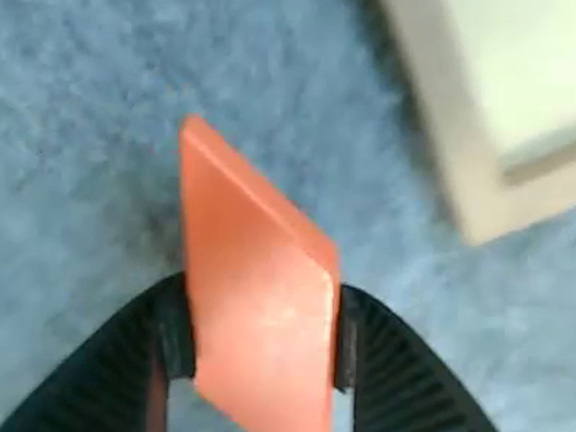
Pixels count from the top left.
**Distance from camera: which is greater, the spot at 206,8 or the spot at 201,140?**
The spot at 206,8

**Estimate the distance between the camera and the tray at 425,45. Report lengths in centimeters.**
About 12.1 centimetres

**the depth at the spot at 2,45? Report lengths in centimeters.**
About 12.9 centimetres

